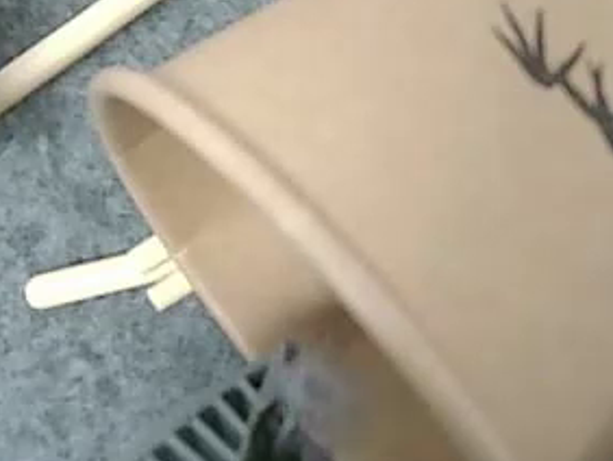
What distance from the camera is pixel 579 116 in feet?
0.286

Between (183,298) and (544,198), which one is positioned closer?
(544,198)

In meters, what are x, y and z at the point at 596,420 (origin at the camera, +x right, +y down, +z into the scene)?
(0.026, 0.017, 0.087)

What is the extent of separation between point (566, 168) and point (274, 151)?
2.6 centimetres

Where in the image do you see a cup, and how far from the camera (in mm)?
(553, 148), 85 mm

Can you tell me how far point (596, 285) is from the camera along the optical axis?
85 mm

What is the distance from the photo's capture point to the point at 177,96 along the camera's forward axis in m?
0.082

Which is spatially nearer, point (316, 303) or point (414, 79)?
point (414, 79)

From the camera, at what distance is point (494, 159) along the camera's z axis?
83 millimetres

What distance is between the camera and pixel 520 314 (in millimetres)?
82

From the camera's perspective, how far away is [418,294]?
7.8 centimetres

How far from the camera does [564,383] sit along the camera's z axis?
0.084 metres

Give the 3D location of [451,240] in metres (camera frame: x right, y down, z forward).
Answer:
(0.012, 0.001, 0.080)

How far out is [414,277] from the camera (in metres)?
0.078

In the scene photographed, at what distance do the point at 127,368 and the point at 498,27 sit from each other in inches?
3.58

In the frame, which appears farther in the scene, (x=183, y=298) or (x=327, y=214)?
(x=183, y=298)

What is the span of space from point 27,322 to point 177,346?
0.024m

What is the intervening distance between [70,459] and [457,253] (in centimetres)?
9.3
